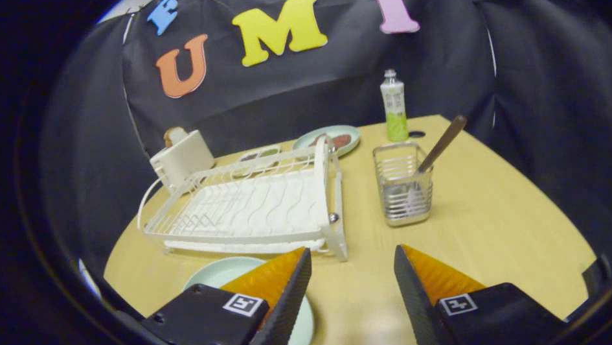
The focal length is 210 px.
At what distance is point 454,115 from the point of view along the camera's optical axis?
28.10 inches

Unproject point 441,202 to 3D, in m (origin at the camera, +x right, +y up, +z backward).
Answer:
(0.216, -0.058, -0.284)

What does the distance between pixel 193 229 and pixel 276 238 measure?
27.4cm

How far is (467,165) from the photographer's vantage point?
1.118 ft

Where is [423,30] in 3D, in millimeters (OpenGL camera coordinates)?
(420, 665, -542)

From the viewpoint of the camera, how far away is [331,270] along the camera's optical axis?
0.795 feet

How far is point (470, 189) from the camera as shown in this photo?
0.918 feet

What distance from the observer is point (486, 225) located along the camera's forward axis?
202 millimetres

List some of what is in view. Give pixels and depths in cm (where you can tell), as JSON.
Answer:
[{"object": "square wire-mesh metal basket", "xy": [402, 192]}, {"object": "pale wooden table", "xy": [498, 221], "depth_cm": 19.5}, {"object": "round pale-green plate", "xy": [219, 273], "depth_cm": 28.0}, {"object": "brown-handled spoon", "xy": [443, 144]}, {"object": "white toaster", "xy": [182, 156], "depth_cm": 60.0}, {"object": "white wire dish rack", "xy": [245, 209]}]

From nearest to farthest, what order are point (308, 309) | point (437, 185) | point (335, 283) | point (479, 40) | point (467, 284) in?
point (467, 284) < point (308, 309) < point (335, 283) < point (437, 185) < point (479, 40)

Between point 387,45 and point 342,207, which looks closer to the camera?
point 342,207

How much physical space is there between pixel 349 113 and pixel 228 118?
0.53 meters

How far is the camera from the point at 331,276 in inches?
9.16

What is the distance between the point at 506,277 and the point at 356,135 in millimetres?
576

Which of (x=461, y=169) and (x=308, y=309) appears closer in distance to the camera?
(x=308, y=309)

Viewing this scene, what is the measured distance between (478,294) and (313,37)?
889 millimetres

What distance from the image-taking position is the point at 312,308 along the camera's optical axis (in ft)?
0.64

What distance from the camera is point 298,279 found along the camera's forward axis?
0.356 feet
